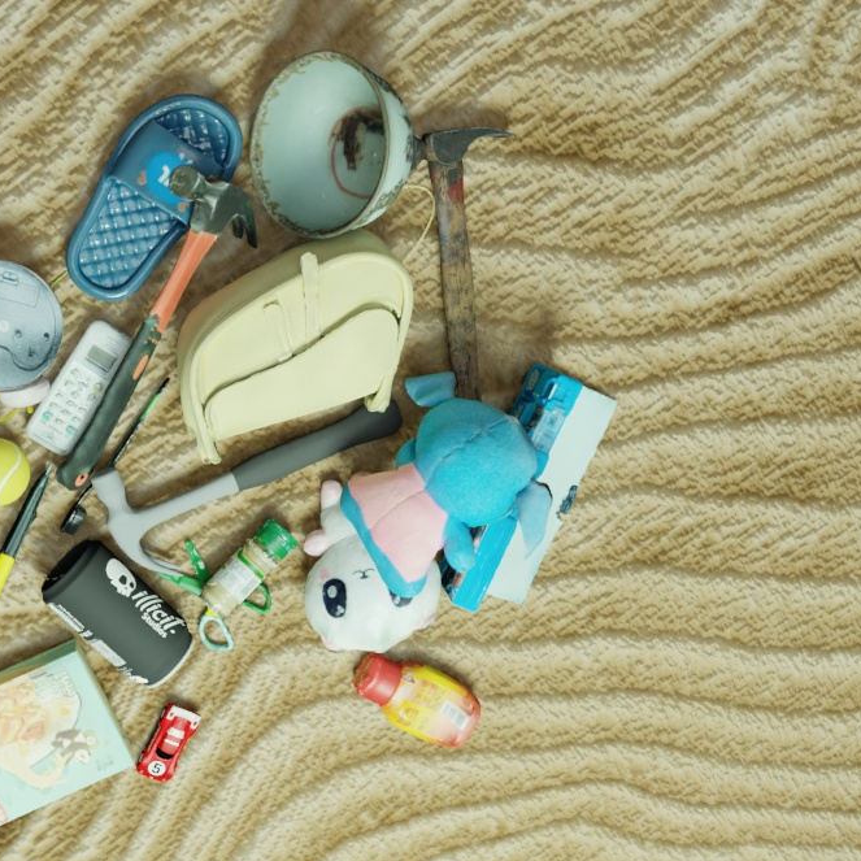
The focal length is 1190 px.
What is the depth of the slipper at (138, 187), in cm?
109.4
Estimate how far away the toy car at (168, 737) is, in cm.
124.3
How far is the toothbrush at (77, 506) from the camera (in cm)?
117.0
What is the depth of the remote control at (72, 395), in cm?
114.5
